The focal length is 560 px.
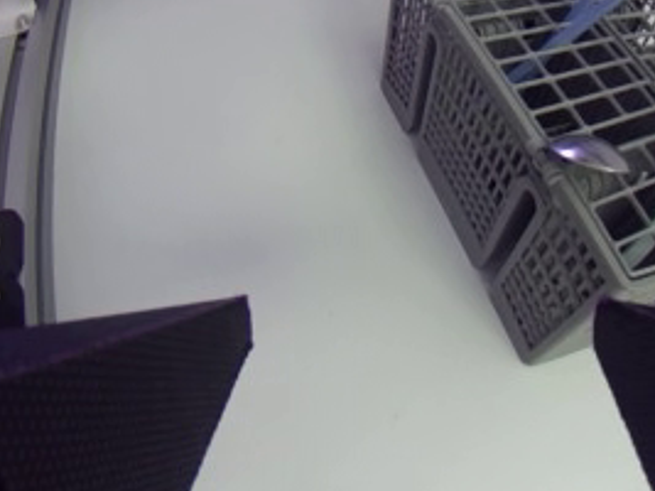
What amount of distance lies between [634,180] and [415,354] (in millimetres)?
142

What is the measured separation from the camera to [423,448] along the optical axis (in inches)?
10.22

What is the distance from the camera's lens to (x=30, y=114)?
0.309 metres

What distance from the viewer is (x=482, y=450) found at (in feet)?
0.846

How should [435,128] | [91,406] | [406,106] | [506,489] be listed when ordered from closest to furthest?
[91,406], [506,489], [435,128], [406,106]

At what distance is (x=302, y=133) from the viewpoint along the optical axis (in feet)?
1.137

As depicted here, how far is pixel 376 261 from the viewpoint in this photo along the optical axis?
0.307m

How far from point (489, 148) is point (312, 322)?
126 mm

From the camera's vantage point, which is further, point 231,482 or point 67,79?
point 67,79

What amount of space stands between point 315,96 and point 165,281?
15.5cm

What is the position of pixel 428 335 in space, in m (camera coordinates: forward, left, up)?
(0.287, -0.051, -0.047)

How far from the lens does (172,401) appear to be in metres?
0.080

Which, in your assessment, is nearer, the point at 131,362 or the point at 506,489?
the point at 131,362

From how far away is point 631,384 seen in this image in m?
0.079

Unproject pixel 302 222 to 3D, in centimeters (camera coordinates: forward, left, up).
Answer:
(31.8, 1.4, 1.3)

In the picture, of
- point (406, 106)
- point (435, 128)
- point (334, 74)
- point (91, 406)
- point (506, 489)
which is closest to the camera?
point (91, 406)

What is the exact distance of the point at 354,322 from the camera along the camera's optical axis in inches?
11.43

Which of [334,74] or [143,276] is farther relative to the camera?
[334,74]

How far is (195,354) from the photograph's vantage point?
0.087 metres

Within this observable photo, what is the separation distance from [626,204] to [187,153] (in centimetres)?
25.5

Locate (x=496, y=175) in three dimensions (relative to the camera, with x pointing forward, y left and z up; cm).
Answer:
(24.8, -7.8, 3.2)

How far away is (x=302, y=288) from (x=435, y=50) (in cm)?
14.3

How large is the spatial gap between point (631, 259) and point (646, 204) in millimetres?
24
